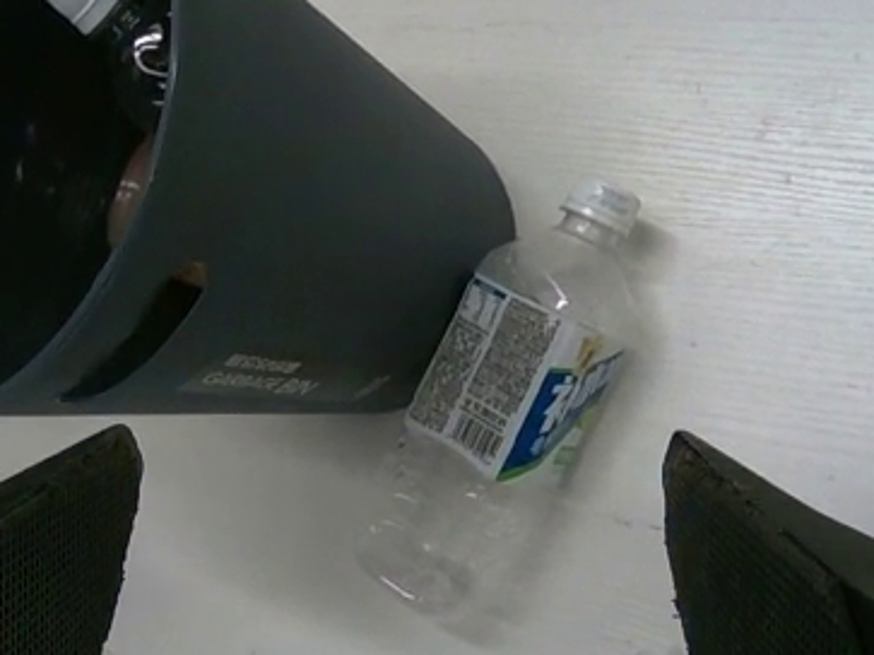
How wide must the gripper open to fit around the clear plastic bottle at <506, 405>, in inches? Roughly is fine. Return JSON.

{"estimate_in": 3}

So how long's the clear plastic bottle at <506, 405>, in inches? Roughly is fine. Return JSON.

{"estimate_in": 8}

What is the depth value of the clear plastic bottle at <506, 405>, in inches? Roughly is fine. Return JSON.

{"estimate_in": 15}

